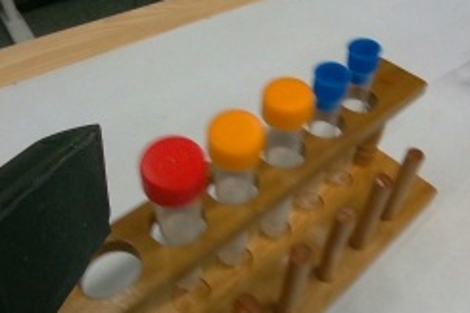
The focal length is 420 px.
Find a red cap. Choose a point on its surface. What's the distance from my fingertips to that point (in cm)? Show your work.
Where the fingertips would meet: pixel (302, 155), depth ~ 11.4 cm
Red cap: pixel (171, 164), depth ~ 12.7 cm
Ahead = object depth - fingertip depth = 12.7 - 11.4 = 1.3 cm
Right of the fingertips ~ -3.9 cm
Down from the fingertips ~ 0.4 cm
Distance = sqrt(ahead**2 + right**2 + down**2) = sqrt(1.3**2 + (-3.9)**2 + 0.4**2) = 4.1 cm
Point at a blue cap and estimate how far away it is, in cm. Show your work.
Pixel: (332, 73)
Edges: (328, 111), (334, 61)
Size in pixels = sqrt((334 - 328)**2 + (111 - 61)**2) = 50 px
Physical size ~ 2.2 cm
Depth = focal length * physical size / size in pixels = 420 * 2.2 / 50 = 18.5 cm
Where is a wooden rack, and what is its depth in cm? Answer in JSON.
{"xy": [256, 302], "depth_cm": 16.1}
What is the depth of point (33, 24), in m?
1.553
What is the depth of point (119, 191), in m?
0.281
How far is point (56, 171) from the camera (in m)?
0.070
